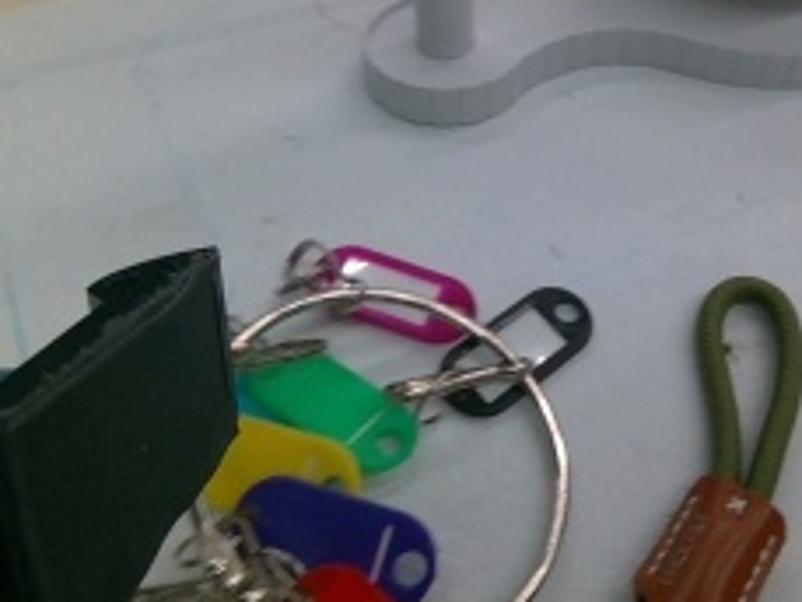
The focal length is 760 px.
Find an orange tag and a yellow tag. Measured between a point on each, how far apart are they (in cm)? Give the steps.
Orange tag: pixel (702, 575), depth ≈ 15.9 cm
Yellow tag: pixel (274, 449), depth ≈ 17.6 cm
Offset across the image ≈ 9.8 cm
Depth offset = 17.6 − 15.9 = 1.7 cm
Straight-line distance = √(offset across the image² + depth offset²) = √(9.8² + 1.7²) = 9.9 cm
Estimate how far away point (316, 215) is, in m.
0.232
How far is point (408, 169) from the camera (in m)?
0.246
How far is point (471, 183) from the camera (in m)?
0.244
